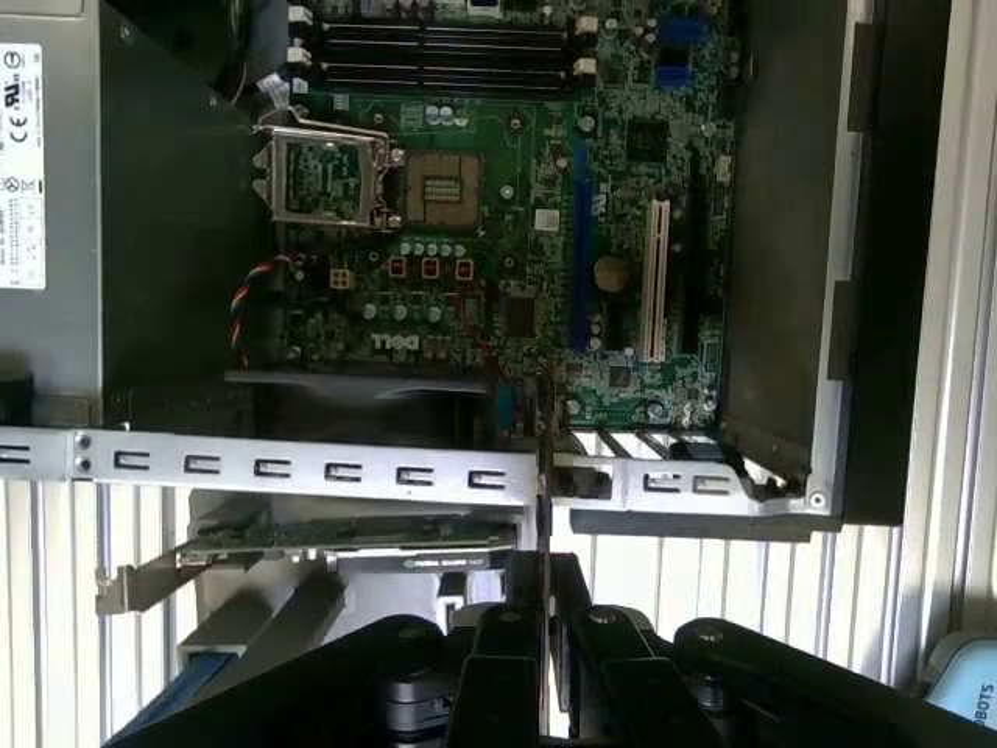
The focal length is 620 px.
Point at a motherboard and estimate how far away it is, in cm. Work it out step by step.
Location: (510, 214)
Endpoints: (276, 217), (729, 217)
Size in pixels = 729 - 276 = 453 px
True size ~ 24.2 cm
Distance from the camera = focal length * true size / size in pixels = 620 * 24.2 / 453 = 33.1 cm
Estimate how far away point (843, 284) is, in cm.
18.9
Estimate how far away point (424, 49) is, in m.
0.325
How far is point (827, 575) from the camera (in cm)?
36.6
